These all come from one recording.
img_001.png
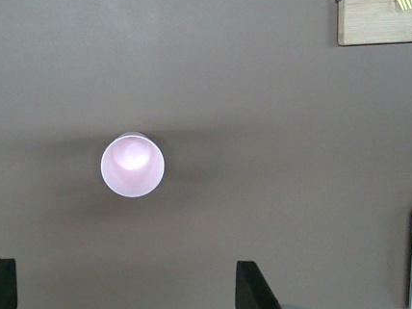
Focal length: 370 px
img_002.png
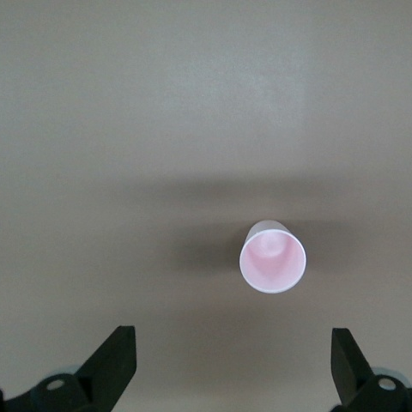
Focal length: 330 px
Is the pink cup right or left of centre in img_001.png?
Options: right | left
left
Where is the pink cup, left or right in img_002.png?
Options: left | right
right
